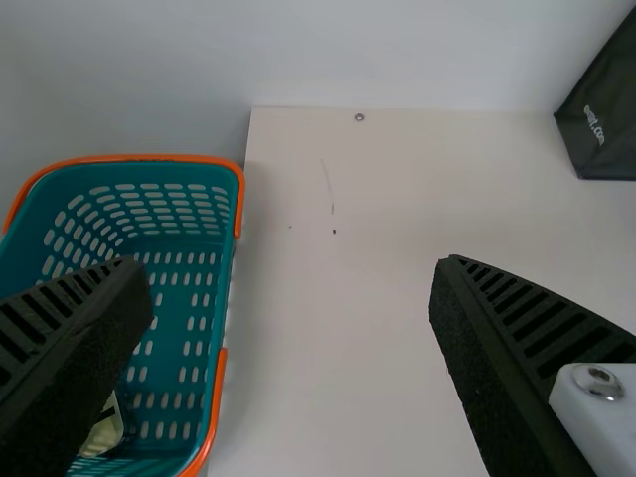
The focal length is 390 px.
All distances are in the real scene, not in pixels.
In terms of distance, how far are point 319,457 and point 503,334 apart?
14.45 inches

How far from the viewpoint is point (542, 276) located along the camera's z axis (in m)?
0.482

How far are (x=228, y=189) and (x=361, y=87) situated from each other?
0.255m

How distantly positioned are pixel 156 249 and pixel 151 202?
4.26 inches

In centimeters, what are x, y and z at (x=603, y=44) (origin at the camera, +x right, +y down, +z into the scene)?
(39.1, -25.7, 52.6)

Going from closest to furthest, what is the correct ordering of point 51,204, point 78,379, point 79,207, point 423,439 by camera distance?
point 78,379 → point 423,439 → point 51,204 → point 79,207

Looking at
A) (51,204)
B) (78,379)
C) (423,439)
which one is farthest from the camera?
(51,204)

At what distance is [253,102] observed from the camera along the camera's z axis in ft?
2.012

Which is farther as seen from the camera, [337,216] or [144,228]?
[144,228]

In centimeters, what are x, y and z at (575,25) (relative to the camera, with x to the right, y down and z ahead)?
(33.7, -27.1, 50.2)

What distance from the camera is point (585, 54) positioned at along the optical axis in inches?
21.18

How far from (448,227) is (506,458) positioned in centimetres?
46.8

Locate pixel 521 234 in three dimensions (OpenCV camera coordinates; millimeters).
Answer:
(270, 2, 512)

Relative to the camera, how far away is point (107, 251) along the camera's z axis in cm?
60.0

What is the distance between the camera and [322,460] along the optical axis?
384mm

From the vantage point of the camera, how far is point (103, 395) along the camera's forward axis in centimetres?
9.0

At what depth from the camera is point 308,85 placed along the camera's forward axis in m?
0.587

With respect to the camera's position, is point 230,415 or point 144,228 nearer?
point 230,415

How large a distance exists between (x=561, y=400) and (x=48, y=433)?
9.1 cm

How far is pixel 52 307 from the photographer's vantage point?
0.087 m

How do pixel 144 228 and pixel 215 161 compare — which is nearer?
pixel 215 161

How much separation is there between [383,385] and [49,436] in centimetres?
39.0

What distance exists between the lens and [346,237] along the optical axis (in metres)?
0.506
